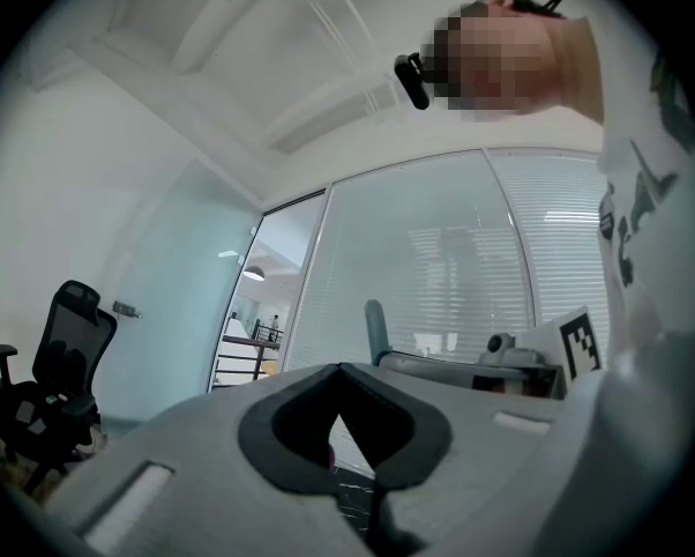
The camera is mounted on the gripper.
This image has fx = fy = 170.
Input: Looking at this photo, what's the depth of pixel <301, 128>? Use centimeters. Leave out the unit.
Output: 180
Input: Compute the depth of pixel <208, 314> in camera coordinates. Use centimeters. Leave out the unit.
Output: 124
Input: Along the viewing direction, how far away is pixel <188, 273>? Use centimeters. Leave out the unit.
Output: 110
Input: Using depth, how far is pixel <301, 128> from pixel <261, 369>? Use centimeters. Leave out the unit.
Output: 310
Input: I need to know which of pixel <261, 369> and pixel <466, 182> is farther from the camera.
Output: pixel <261, 369>
